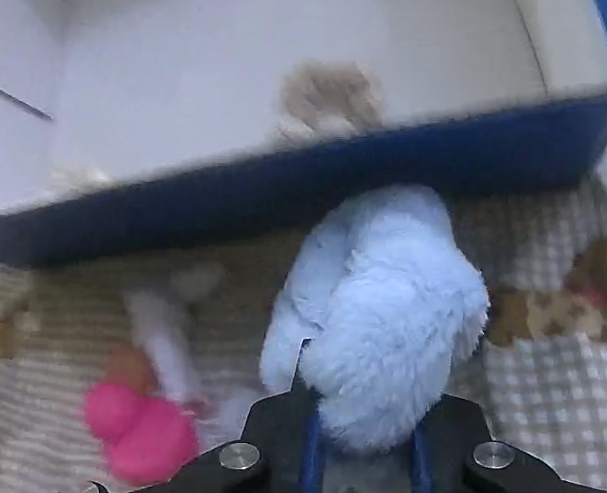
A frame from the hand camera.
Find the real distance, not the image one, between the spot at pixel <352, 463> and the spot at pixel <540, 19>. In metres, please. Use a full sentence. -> distance from the spot at pixel <352, 463> to the spot at pixel <540, 19> is roughly 0.201 meters
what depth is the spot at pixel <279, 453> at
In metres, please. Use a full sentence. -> By my estimate, the spot at pixel <279, 453> is 0.085 meters from the camera.
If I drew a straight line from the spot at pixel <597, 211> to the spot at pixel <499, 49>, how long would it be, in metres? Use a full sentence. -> As the crow flies, the spot at pixel <597, 211> to the spot at pixel <499, 49> is 0.096 meters.
